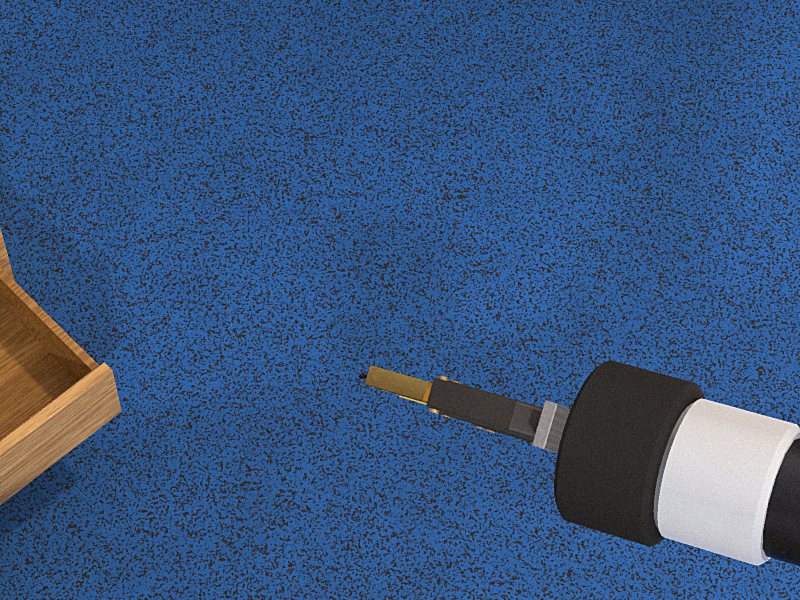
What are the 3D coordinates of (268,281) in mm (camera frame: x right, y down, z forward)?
(-138, -19, 2075)

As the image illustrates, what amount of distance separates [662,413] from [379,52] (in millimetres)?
1434

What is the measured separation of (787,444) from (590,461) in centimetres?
8.4

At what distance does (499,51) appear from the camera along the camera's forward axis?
224.5cm

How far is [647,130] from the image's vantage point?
2188 millimetres

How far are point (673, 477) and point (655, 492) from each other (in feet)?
0.041

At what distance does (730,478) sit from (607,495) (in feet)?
0.179

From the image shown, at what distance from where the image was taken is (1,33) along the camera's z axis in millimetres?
2247

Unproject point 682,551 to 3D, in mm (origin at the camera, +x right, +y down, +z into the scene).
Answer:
(274, 244, 1917)

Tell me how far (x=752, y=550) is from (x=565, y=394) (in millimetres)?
1165

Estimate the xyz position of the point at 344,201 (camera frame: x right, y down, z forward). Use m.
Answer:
(-0.060, -0.106, 2.131)

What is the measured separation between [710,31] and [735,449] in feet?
4.877

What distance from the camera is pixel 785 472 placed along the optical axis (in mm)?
837

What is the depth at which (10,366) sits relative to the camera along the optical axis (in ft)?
6.204

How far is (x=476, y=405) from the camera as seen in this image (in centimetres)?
87.1

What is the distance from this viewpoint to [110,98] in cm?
220.0

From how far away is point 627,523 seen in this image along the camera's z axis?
861 mm

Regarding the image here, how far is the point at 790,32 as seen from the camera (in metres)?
2.266
